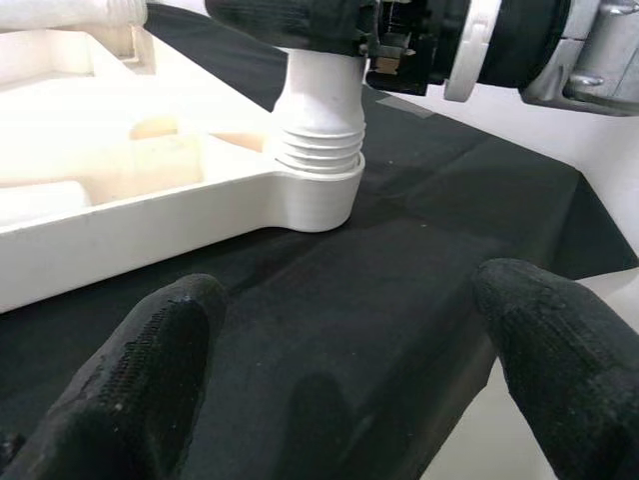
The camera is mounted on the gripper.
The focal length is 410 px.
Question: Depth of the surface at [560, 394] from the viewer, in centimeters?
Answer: 6.8 cm or so.

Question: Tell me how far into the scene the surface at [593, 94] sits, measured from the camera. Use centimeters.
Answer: It's roughly 15.7 cm from the lens.

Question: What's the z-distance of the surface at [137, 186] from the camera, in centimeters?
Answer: Around 20.9 cm.

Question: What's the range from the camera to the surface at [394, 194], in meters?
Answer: About 0.286 m.

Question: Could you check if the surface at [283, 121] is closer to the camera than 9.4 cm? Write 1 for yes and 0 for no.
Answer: 0

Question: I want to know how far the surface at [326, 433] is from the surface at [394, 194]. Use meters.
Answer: It's about 0.181 m.

